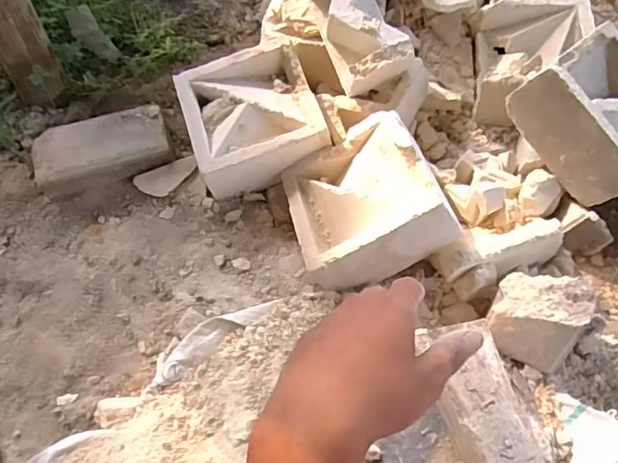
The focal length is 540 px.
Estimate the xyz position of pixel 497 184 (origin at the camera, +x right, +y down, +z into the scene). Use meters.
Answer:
(0.286, -0.072, 0.811)

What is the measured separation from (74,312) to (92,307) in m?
0.03

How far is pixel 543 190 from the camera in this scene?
780 mm

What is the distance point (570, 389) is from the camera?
70.6 centimetres

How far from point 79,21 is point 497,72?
2.465ft

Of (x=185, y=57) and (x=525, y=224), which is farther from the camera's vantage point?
(x=185, y=57)

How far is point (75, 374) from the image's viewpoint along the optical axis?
73.2 cm

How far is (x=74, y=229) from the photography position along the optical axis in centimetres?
85.3

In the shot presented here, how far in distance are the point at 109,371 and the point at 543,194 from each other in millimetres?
665

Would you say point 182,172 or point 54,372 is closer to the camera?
point 54,372

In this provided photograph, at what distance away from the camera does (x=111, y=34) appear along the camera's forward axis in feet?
3.17

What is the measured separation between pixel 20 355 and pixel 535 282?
0.70m

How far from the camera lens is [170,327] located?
73.7 cm

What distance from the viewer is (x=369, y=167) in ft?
2.50

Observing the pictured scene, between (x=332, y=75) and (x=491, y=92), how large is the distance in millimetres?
272

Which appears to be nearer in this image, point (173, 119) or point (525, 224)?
point (525, 224)

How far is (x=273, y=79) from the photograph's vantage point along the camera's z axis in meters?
0.89

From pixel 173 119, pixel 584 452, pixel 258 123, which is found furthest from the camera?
pixel 173 119

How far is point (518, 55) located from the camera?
0.94 metres

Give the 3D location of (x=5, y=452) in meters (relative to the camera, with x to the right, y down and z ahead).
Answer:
(-0.386, 0.282, 0.682)

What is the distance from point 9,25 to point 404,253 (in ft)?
2.31

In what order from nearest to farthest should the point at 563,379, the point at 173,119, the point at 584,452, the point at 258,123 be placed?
the point at 584,452
the point at 563,379
the point at 258,123
the point at 173,119

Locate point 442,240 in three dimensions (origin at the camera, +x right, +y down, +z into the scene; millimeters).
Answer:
(173, 12, 694)
